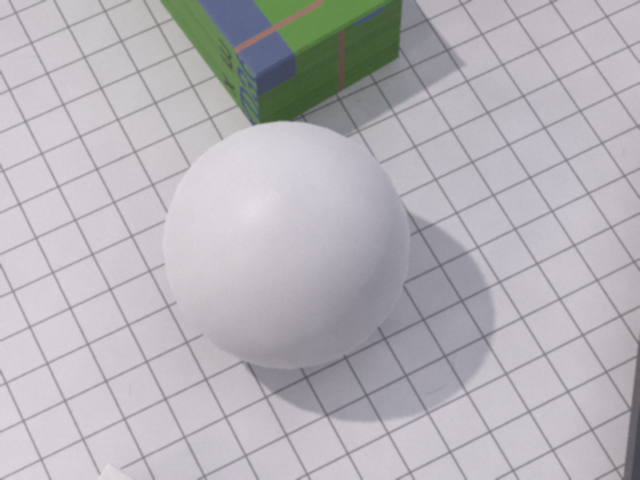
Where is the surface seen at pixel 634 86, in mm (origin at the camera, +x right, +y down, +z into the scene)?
(97, -47, 480)

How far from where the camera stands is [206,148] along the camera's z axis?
473 mm

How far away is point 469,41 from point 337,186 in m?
0.113

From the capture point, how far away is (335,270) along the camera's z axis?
0.391 metres

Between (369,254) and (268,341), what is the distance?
0.034 meters

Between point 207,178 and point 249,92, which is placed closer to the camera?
point 207,178

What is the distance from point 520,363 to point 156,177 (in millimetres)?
122

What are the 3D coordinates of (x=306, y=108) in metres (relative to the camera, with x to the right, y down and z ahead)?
(-0.004, -0.040, 0.475)

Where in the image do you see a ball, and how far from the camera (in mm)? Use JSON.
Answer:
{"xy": [286, 245], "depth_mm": 388}

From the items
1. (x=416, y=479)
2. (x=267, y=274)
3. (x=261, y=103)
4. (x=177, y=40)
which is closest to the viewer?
(x=267, y=274)

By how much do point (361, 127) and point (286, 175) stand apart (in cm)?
8.6

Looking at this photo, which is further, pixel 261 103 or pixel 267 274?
pixel 261 103

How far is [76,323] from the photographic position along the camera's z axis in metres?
0.449

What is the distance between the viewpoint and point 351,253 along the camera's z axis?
0.393 meters

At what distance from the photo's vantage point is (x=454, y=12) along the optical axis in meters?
0.493

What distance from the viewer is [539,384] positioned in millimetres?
439

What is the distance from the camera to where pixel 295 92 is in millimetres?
463

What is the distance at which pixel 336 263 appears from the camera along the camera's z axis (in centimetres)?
39.1
